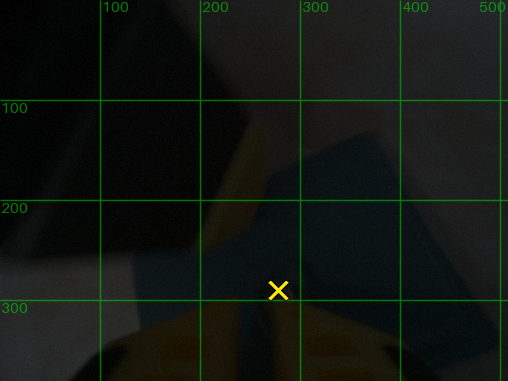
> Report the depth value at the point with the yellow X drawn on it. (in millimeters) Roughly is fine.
Roughly 109 mm from the viewpoint.
